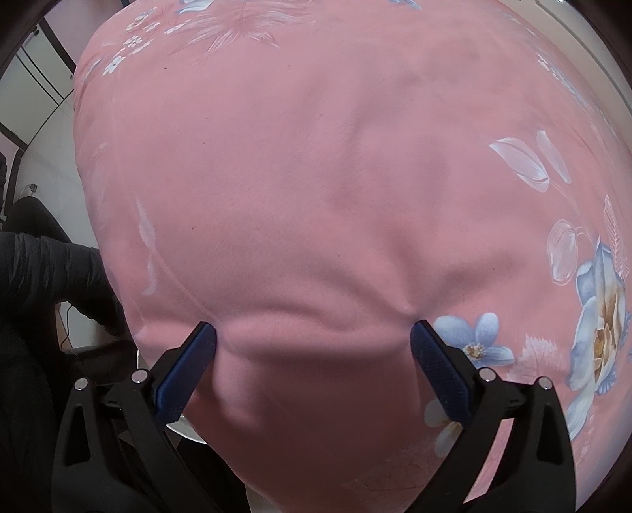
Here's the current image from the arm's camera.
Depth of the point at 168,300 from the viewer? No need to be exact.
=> 9 cm.
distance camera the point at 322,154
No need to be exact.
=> 10 cm.
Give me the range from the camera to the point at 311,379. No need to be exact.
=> 9 cm.
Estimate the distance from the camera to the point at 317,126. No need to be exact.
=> 10 cm.
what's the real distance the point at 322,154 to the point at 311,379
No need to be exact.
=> 9 cm.
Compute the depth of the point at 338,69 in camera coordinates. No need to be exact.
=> 11 cm.
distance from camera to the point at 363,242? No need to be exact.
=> 9 cm.
